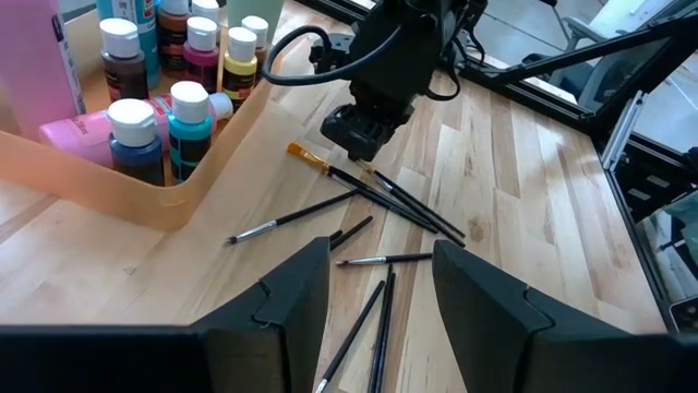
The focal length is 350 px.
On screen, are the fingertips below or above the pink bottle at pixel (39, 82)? below
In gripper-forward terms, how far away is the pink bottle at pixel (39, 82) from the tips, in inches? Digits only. 7.2
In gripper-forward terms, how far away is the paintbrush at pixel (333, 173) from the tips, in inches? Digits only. 11.5
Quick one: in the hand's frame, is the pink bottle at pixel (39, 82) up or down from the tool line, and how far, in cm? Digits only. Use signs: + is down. -4.8
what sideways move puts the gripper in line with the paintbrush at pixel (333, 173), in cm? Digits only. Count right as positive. -3.2
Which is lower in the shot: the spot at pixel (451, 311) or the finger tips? the spot at pixel (451, 311)
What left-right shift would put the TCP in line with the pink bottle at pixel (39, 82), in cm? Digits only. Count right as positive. -24.7
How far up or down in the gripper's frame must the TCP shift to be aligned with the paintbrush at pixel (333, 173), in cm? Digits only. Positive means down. 5.4
